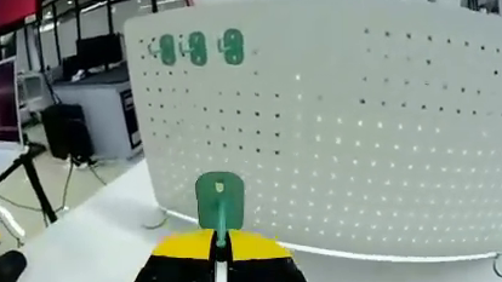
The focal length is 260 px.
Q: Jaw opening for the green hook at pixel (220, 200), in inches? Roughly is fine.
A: 1 in
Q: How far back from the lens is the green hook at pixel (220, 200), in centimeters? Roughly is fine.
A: The green hook at pixel (220, 200) sits about 13 cm away.
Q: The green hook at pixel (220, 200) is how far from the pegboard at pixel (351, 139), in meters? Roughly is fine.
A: I'd say 0.22 m.
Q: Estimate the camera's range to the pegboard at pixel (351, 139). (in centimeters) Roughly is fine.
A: Around 28 cm.
